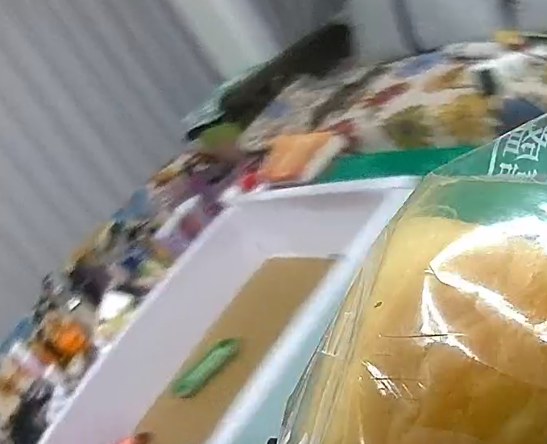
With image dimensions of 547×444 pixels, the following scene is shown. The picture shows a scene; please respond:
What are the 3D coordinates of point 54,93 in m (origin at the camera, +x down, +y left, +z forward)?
(-0.806, 1.327, 2.717)

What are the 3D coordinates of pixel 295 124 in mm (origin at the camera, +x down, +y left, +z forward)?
(-277, -54, 1402)

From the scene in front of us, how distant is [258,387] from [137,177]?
9.316 ft

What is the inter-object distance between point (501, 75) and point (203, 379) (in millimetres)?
817

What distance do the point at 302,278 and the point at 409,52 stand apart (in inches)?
42.09

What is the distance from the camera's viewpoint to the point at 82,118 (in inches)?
111.38

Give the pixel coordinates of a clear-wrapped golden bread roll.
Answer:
(462, 404)

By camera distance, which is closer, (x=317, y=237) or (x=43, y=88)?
(x=317, y=237)

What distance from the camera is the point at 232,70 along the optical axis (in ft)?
6.591

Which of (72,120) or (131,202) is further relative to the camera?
(72,120)

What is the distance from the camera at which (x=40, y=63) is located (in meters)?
2.653

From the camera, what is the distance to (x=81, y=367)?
1.006 metres

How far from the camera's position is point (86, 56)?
280.9 cm

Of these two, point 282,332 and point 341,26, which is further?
point 341,26

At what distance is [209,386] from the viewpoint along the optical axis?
560 mm

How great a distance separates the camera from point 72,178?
2808 millimetres

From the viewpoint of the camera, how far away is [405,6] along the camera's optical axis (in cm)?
137.4

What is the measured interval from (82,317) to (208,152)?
85.2 centimetres
